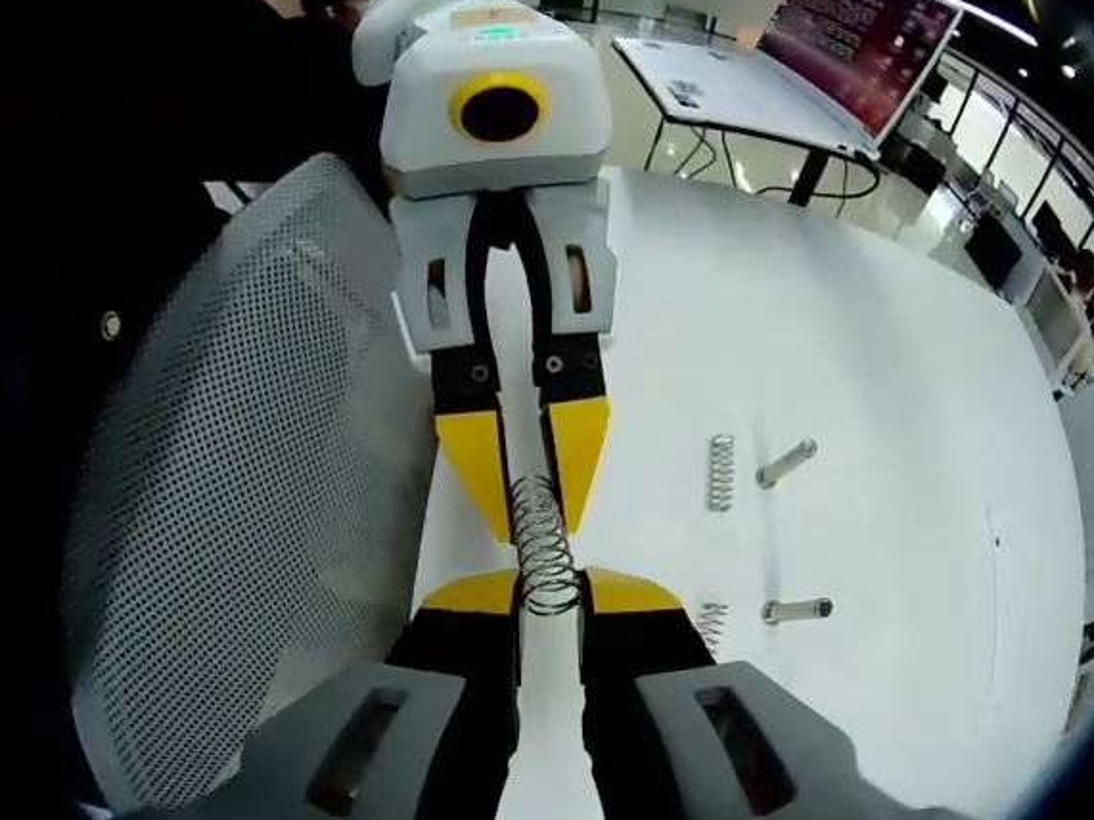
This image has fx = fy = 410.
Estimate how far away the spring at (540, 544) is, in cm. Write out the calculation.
Real size ~ 1.7 cm
Edges: (517, 549), (568, 540)
Size in the image = sqrt((568 - 517)**2 + (549 - 540)**2) = 52 px
Distance from the camera = focal length * real size / size in the image = 410 * 1.7 / 52 = 13.4 cm
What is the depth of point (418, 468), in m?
0.300
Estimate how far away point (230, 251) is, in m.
0.147
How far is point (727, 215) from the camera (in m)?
0.415
